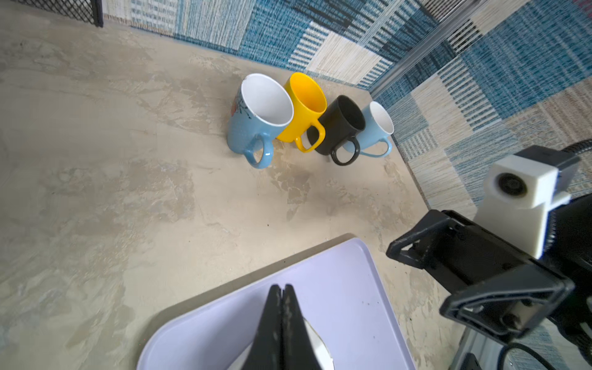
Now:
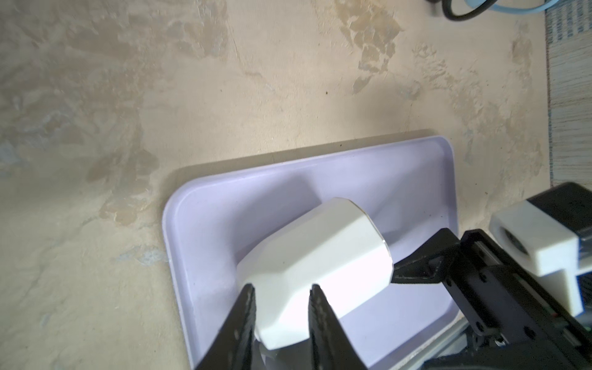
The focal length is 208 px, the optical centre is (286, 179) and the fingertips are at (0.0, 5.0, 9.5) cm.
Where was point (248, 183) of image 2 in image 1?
[213, 314]
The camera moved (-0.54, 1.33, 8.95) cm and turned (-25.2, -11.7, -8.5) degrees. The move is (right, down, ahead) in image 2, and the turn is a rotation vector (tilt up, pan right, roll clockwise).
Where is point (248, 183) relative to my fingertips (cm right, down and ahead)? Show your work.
Same point in image 1: (213, 314)
Lens distortion: small, but non-square pixels can throw off triangulation
Estimated depth: about 19.7 cm
Right of the camera = (x - centre x) * depth / focal length = (248 - 286) * 19.7 / 208 = -3.6 cm
Down from the camera = (y - centre y) * depth / focal length = (183 - 179) * 19.7 / 208 = 0.4 cm
From the fingertips = (right, down, depth) - fingertips = (-3.6, 0.4, 19.7) - (0.0, 5.0, 9.5) = (-3.6, -4.6, 10.2) cm
Between the fingers? no
